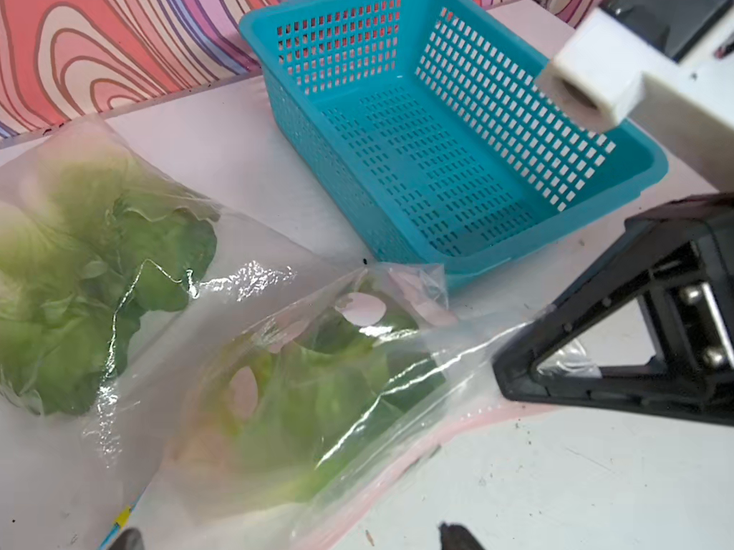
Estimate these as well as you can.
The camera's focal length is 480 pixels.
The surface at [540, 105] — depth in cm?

52.4 centimeters.

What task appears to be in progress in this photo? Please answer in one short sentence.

A robotic gripper appears to be handling leafy green vegetables packed in clear plastic bags.

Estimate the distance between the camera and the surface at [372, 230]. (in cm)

43.5 centimeters.

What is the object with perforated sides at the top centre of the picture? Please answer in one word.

Basket

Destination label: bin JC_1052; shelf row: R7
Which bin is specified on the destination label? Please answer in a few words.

Bin JC_1052

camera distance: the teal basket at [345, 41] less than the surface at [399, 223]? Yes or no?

No.

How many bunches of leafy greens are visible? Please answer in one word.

Two

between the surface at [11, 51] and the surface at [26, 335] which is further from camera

The surface at [11, 51].

